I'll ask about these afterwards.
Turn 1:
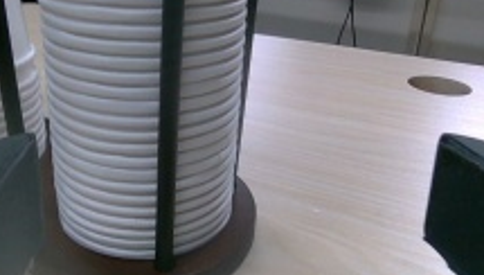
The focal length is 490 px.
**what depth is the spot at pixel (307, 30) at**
168.7 cm

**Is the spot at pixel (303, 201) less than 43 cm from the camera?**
Yep

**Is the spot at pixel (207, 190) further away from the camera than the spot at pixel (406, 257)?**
Nope

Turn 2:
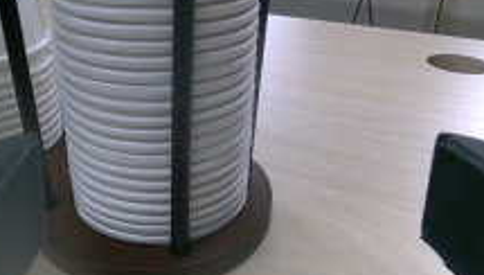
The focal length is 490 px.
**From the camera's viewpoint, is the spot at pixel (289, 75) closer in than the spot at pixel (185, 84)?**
Nope

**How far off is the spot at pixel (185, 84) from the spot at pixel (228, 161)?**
4.4 cm

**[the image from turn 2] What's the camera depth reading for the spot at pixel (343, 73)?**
38.9 cm

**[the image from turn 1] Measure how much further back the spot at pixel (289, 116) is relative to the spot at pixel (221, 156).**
16.3 cm

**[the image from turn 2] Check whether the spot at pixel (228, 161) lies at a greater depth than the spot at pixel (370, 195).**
Nope

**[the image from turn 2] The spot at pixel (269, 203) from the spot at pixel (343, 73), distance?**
20.4 cm

